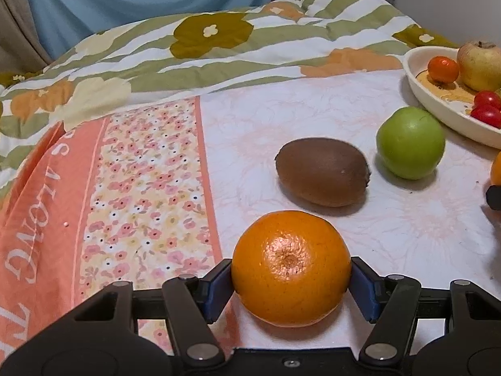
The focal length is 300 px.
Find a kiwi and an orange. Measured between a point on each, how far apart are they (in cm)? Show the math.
Kiwi: at (323, 172), depth ≈ 18.9 cm
Orange: at (292, 268), depth ≈ 12.6 cm
Difference in the image plane ≈ 5.0 cm
Depth difference = 18.9 − 12.6 = 6.3 cm
Distance = √(difference in the image plane² + depth difference²) = √(5.0² + 6.3²) = 8.0 cm
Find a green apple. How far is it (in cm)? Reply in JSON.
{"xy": [411, 142], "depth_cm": 19.7}
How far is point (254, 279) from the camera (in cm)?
12.7
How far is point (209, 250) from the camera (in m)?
0.188
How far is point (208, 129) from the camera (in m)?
0.267
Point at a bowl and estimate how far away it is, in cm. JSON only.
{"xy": [415, 87], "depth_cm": 26.7}
